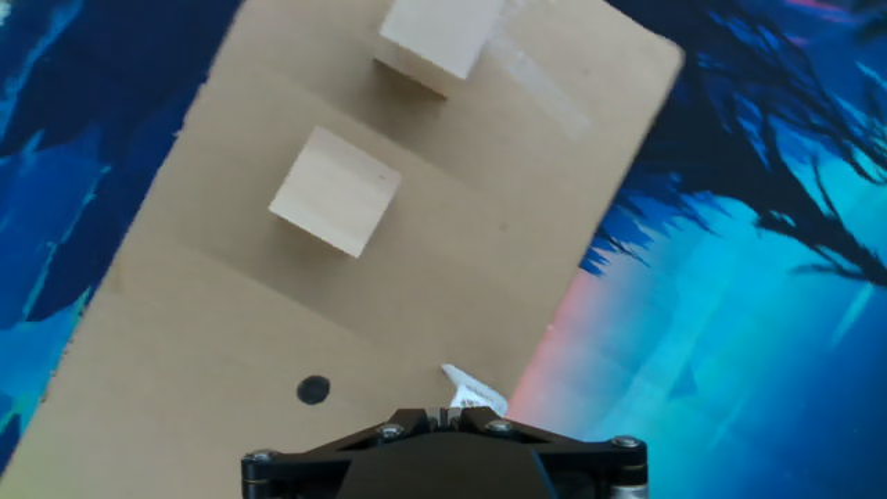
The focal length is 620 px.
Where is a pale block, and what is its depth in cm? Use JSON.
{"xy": [340, 186], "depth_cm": 37.8}
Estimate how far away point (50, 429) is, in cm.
41.7
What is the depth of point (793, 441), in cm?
52.3
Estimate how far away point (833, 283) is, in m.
0.522
